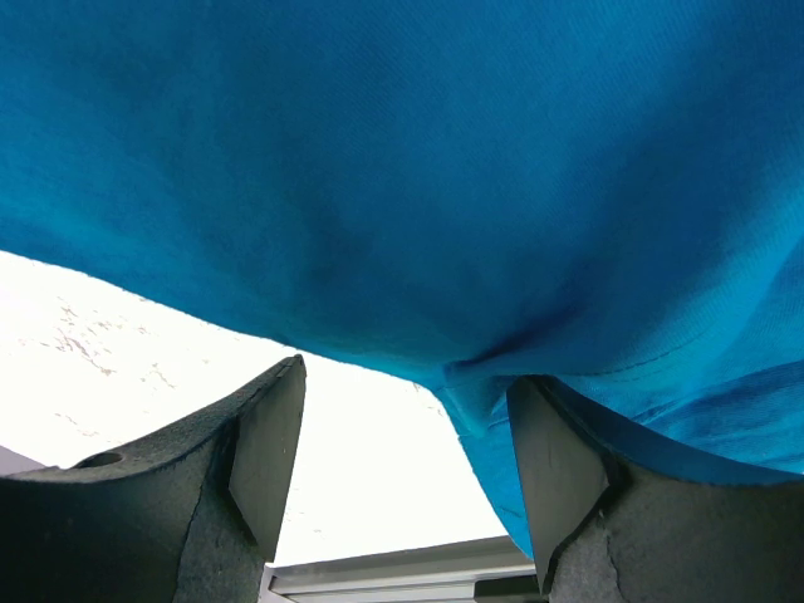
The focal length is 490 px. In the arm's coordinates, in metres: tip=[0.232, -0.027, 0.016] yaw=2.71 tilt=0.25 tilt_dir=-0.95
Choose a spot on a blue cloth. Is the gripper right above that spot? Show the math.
Blue cloth: pixel (459, 197)
Spot straight below the gripper: (403, 365)
Gap right in the image ≈ 0.013 m
Gap up in the image ≈ 0.058 m
Image right, in the arm's axes = (cos(yaw), sin(yaw)) = (cos(2.71), sin(2.71)) = (-0.908, 0.418)
Image up, in the arm's axes = (-sin(yaw), cos(yaw)) = (-0.418, -0.908)
Move = gap right · image right + gap up · image up = 0.013 · (-0.908, 0.418) + 0.058 · (-0.418, -0.908) = (-0.036, -0.047) m
Goal = tip + move = (0.232, -0.027) + (-0.036, -0.047) = (0.196, -0.074) m
Distance to move = √((-0.036)² + (-0.047)²) = 0.059 m
Lined up (within 0.02 m)? 0.059 ≥ 0.02, so no
